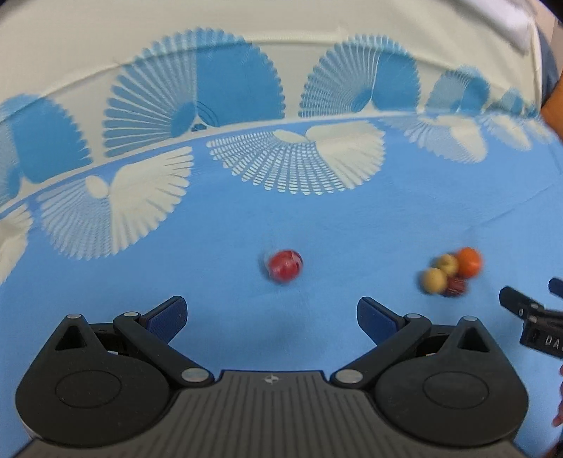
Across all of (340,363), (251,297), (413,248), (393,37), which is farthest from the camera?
(393,37)

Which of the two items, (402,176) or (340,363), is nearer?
(340,363)

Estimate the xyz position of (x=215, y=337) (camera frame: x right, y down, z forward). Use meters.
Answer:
(-0.053, 0.093, 0.222)

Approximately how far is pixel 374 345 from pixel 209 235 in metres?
0.20

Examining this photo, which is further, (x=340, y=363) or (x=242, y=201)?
(x=242, y=201)

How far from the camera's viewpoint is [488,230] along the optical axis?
0.28 metres

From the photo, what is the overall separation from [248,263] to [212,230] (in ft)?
0.19

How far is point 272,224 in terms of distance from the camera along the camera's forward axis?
0.958ft

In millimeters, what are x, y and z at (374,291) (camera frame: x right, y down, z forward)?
(100, 57, 244)

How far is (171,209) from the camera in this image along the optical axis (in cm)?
30.6

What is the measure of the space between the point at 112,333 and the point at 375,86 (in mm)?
494

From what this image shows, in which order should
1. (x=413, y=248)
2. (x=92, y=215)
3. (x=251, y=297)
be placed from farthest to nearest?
(x=92, y=215), (x=413, y=248), (x=251, y=297)

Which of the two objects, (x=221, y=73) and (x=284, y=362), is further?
(x=221, y=73)

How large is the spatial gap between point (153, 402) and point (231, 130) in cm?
38.1

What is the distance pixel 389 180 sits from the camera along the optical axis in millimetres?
329

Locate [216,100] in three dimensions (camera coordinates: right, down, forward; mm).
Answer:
(-82, -192, 334)

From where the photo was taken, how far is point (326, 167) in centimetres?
34.2

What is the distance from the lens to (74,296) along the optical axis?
0.24 meters

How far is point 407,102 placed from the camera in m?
0.43

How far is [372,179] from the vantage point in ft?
1.09

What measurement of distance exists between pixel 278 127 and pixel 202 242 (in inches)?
8.77

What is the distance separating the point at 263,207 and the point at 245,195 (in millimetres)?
30

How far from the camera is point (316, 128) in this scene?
39.0 cm
